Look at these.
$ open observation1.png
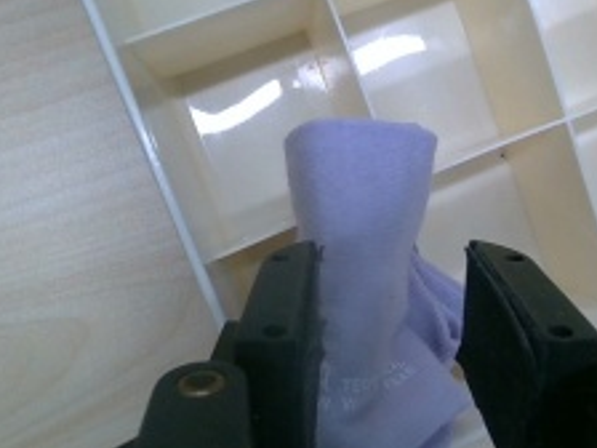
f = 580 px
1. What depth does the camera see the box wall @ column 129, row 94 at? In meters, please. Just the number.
0.134
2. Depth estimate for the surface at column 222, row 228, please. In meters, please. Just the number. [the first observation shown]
0.210
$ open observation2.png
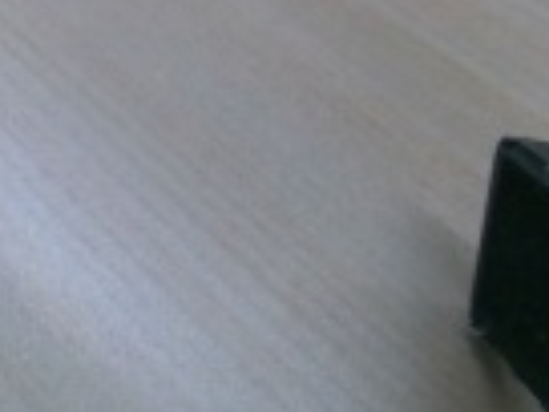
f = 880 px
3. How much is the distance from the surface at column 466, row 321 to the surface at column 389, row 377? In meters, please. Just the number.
0.012
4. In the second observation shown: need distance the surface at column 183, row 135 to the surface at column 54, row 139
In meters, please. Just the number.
0.016
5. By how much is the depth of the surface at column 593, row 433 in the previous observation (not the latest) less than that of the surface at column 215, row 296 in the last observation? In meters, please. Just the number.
0.033
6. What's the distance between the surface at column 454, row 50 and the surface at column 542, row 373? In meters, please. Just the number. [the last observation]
0.053
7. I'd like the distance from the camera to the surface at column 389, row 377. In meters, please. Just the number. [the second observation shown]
0.104
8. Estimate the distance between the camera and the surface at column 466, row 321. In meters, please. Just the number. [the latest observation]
0.109
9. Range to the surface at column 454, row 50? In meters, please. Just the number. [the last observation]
0.127
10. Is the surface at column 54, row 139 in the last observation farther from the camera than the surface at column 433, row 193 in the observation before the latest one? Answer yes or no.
No
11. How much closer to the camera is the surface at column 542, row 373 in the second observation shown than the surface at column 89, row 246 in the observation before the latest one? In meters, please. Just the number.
0.122
